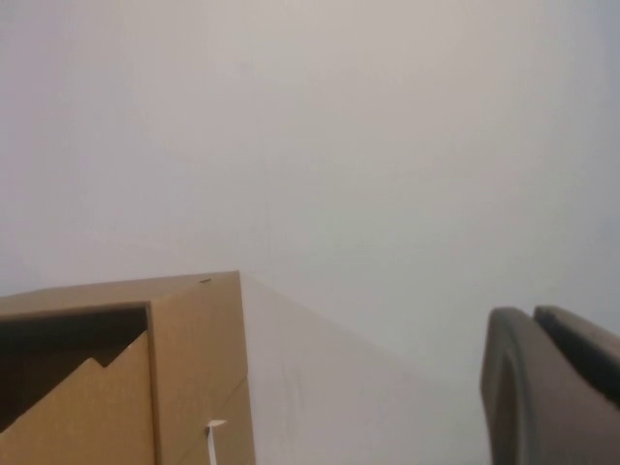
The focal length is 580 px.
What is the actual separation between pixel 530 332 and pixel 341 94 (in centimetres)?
59.8

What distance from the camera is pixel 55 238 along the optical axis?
27.40 inches

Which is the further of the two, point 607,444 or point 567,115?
point 567,115

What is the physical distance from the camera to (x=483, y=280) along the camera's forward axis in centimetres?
68.1

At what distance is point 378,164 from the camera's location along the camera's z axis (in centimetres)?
67.5

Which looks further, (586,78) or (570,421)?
(586,78)

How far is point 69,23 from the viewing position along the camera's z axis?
0.676 meters

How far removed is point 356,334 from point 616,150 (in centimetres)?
36.0

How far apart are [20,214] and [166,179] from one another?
17.7 cm

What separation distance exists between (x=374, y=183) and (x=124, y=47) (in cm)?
32.6

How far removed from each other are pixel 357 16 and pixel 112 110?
0.300 metres

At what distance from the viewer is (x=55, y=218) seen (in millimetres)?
694

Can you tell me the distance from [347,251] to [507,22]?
31.2 cm

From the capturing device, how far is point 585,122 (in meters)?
0.664

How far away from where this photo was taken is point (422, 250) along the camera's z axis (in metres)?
0.681

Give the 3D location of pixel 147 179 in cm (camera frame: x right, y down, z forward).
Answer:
(-18.1, -7.0, 68.6)

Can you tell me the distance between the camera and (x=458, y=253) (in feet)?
2.230

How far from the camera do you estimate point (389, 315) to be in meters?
0.688

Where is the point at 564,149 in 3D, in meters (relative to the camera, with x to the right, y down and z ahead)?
(0.296, -0.101, 0.667)

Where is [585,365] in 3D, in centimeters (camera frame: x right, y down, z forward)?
(4.5, 2.0, 9.3)

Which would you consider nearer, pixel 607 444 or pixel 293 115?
pixel 607 444
